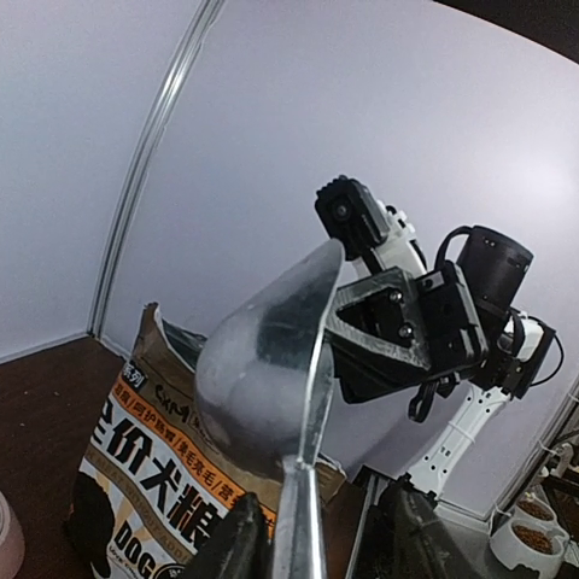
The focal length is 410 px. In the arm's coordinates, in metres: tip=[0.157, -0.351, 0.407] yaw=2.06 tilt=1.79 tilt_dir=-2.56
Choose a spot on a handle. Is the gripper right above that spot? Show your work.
Handle: at (299, 483)
Spot straight below the gripper: below the picture
Gap right in the picture ≈ -0.011 m
Gap up in the picture ≈ -0.003 m
Picture right, in the arm's axes = (cos(yaw), sin(yaw)) = (cos(2.06), sin(2.06)) = (-0.470, 0.883)
Picture up, in the arm's axes = (-sin(yaw), cos(yaw)) = (-0.883, -0.470)
Move = gap right × picture right + gap up × picture up = -0.011 × (-0.470, 0.883) + (-0.003) × (-0.883, -0.470) = (0.008, -0.008) m
Goal = tip + move = (0.157, -0.351) + (0.008, -0.008) = (0.165, -0.359) m
Length of the move = √(0.008² + (-0.008)²) = 0.011 m
Lined up (within 0.02 m)? 0.011 < 0.02, so yes
